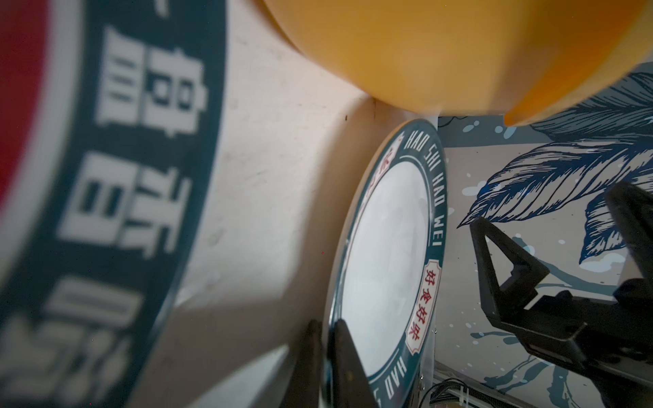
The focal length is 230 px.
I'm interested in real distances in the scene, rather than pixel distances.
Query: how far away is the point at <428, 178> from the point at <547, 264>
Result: 36.6 cm
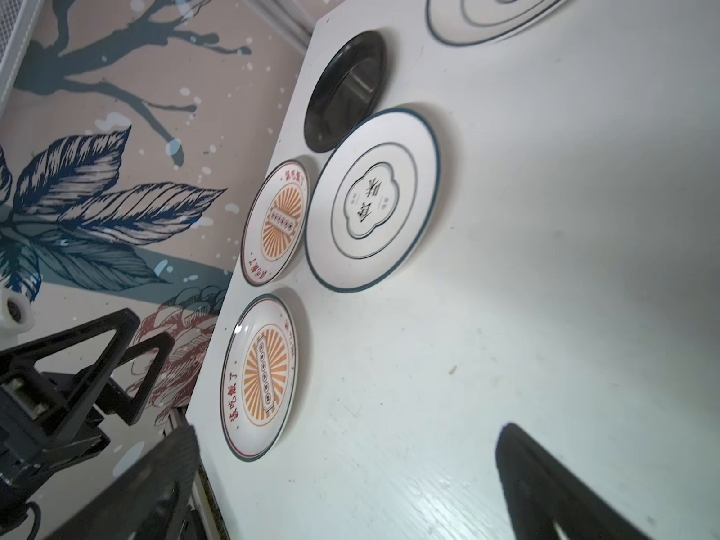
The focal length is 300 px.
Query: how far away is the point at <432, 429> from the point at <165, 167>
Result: 54.1 cm
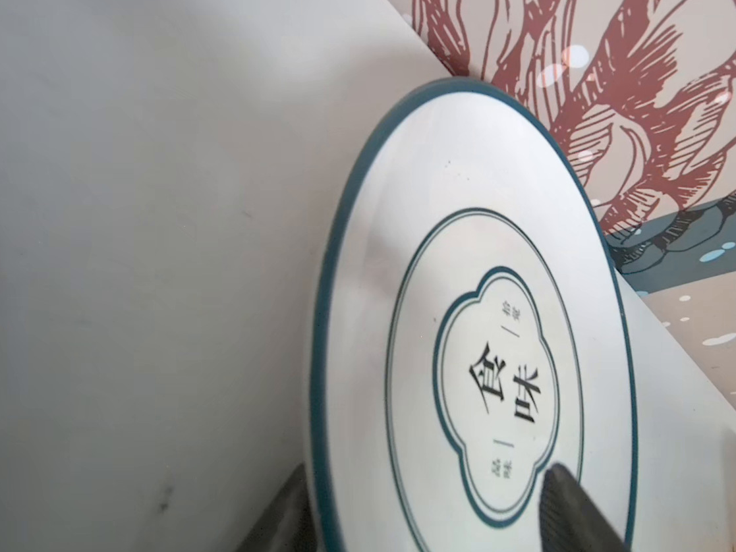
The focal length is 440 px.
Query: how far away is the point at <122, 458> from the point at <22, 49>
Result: 6.7 cm
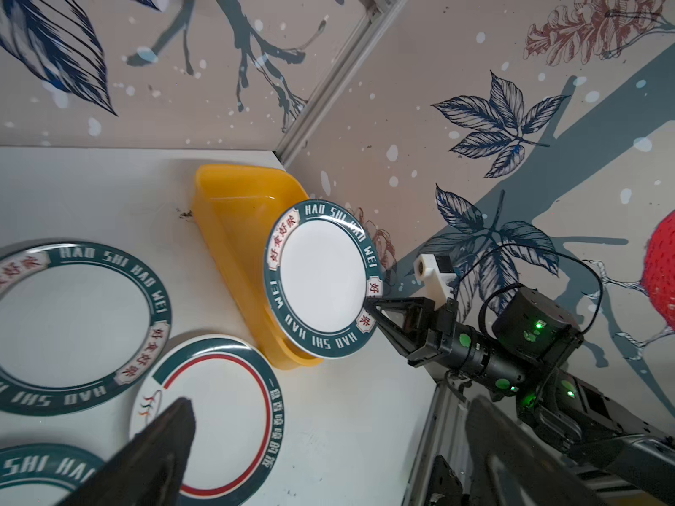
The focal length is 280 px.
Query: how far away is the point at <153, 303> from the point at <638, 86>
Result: 76.9 cm
